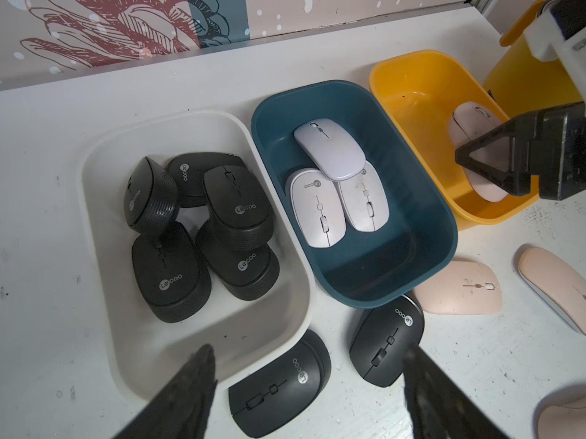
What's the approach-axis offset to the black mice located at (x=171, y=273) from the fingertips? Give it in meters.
It's 0.123 m.
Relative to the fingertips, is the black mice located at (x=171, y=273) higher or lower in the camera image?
The black mice located at (x=171, y=273) is higher in the camera image.
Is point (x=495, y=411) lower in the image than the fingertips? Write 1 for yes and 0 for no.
1.
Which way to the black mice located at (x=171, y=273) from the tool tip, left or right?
Pretty sure it's left.
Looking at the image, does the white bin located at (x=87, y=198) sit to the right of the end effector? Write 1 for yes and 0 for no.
0
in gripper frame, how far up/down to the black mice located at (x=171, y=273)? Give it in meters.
You'd move 0.065 m down.
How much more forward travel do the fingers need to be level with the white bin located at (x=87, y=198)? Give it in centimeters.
About 14.0 cm, forward only.
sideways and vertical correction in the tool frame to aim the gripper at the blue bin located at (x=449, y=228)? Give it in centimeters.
Move the gripper 15.2 cm right and 4.4 cm down.
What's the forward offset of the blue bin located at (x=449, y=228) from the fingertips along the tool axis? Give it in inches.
About 6.6 in along the axis.
